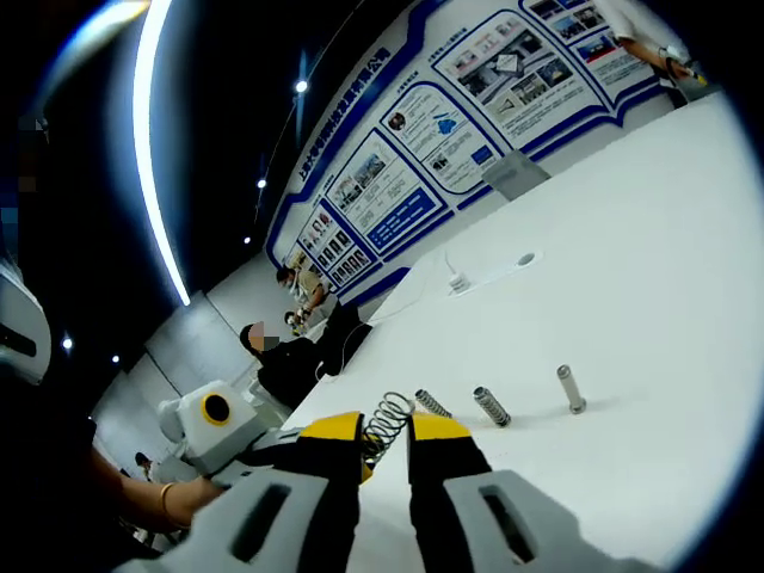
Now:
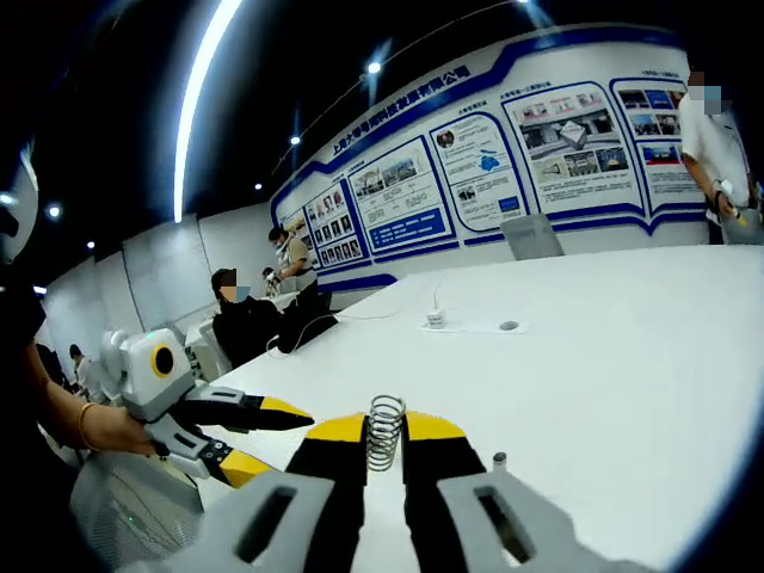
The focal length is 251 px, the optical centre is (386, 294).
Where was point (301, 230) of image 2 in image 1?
[305, 263]
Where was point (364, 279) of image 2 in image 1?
[382, 282]
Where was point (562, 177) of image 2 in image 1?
[518, 108]
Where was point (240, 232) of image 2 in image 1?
[249, 288]
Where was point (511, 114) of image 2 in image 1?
[445, 72]
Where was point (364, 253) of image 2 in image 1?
[372, 258]
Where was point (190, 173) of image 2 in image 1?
[179, 253]
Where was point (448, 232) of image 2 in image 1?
[438, 205]
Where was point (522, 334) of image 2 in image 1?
[539, 262]
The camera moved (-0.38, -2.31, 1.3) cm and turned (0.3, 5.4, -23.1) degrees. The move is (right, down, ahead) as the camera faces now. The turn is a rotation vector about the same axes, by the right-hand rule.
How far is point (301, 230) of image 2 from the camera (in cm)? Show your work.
In image 1: (305, 263)
Lens distortion: small
Corrected for the turn = (305, 263) rotated by (-0.3, -5.4, 23.1) degrees = (298, 228)
Shift in x = 298 - 301 = -3 px, too small to triangulate
Depth by eye ≈ 405.0 cm
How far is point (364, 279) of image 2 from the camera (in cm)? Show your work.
In image 1: (382, 282)
Lens distortion: small
Corrected for the turn = (382, 282) rotated by (-0.3, -5.4, 23.1) degrees = (364, 278)
Shift in y = 278 - 279 = -1 px, too small to triangulate
Depth by eye ≈ 347.9 cm
